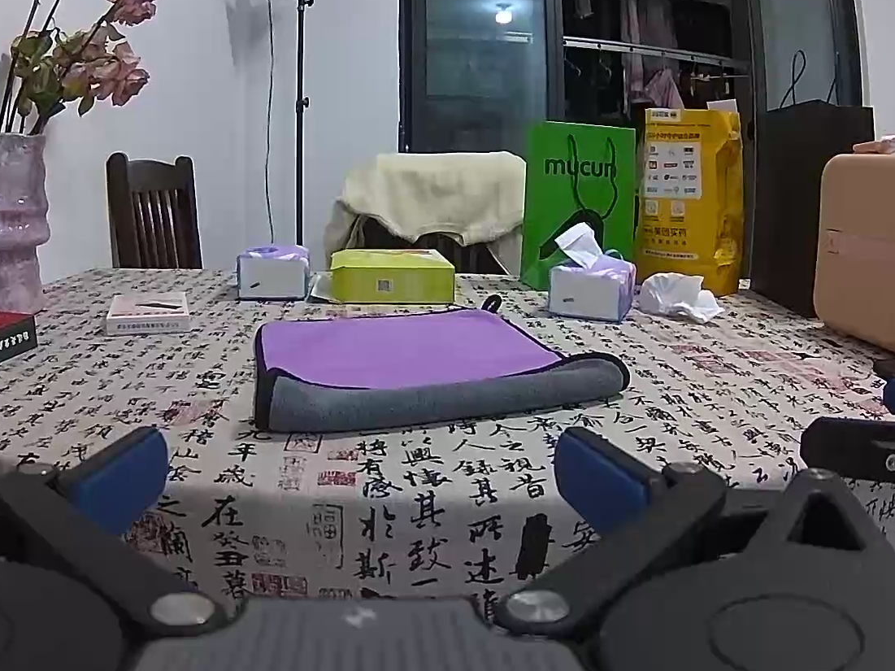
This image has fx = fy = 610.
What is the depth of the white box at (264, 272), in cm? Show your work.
Real size ≈ 10.2 cm
Opposite edges: (236, 272), (310, 272)
Apparent size = 310 − 236 = 74 px
Distance from the camera = focal length × real size / apparent size = 610 × 10.2 / 74 = 84.1 cm
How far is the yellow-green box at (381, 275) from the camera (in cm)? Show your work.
Real size ≈ 16.9 cm
Opposite edges: (331, 275), (454, 277)
Apparent size = √((454 − 331)² + (277 − 275)²) = 123 px
Distance from the camera = focal length × real size / apparent size = 610 × 16.9 / 123 = 83.8 cm
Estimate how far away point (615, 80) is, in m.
3.216
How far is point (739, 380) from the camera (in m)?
0.482
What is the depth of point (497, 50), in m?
2.349
